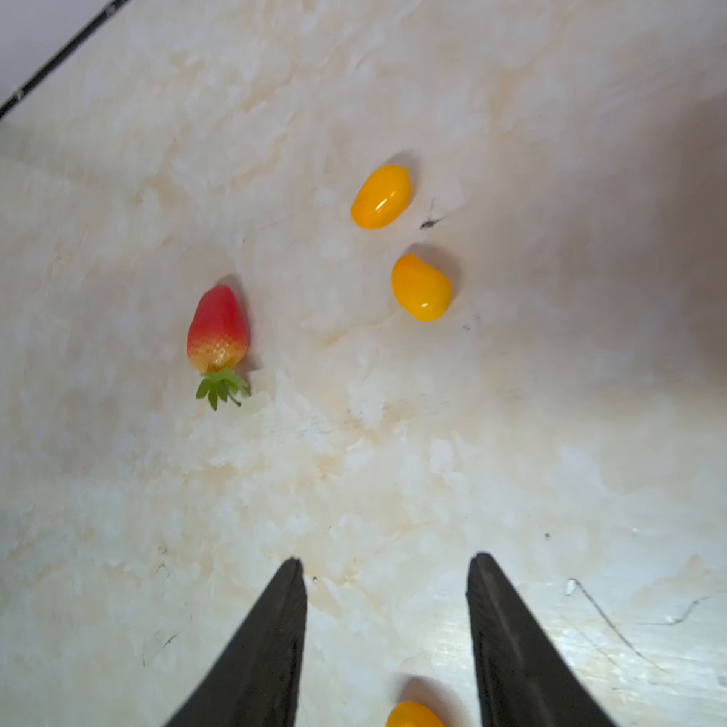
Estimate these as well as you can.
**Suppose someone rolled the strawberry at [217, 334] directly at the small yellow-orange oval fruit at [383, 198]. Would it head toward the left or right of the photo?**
Right.

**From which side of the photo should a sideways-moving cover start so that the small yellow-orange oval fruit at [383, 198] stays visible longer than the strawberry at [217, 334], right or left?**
Left.

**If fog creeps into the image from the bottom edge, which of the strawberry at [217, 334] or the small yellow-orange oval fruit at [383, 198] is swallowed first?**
The strawberry.

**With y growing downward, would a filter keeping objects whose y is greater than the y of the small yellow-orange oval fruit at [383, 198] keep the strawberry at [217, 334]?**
Yes.

